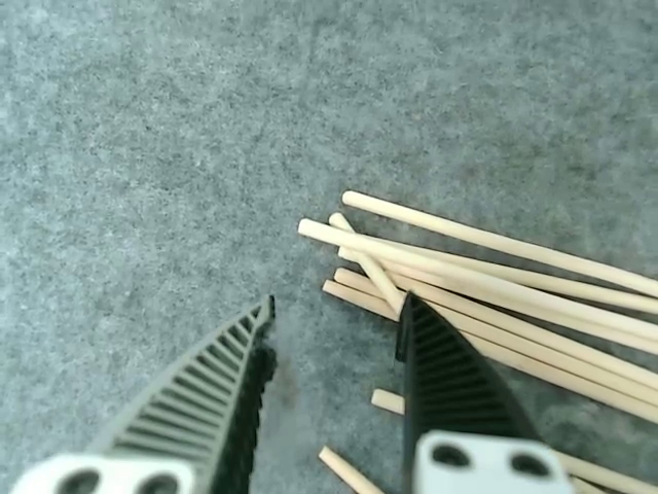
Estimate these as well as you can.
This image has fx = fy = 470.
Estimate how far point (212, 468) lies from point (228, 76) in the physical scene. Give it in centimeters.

12.9 centimeters

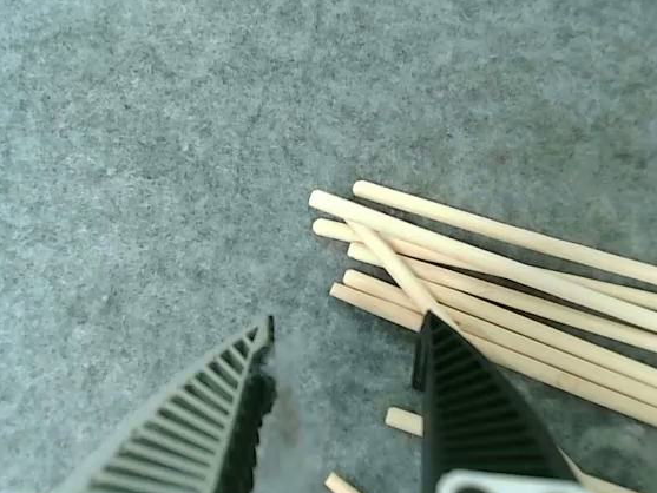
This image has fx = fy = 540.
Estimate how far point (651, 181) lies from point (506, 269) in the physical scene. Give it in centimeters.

5.6 centimeters

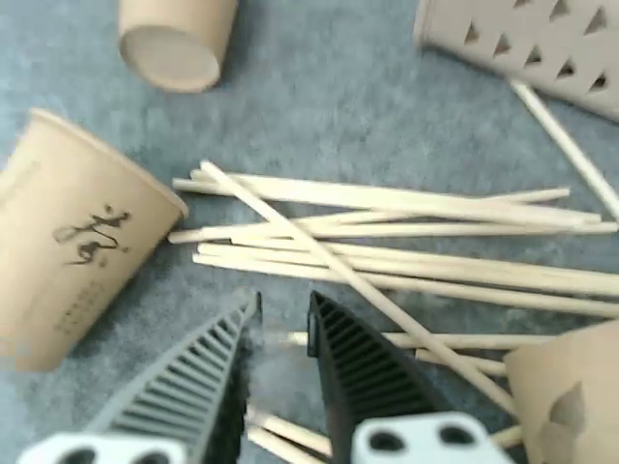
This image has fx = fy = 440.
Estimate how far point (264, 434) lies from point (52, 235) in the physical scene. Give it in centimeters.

10.6 centimeters

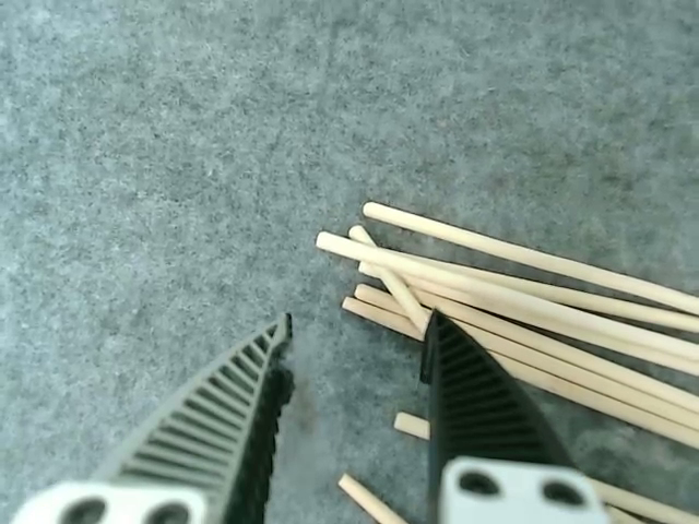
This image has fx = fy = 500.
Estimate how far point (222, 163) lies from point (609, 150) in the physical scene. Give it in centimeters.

12.6 centimeters

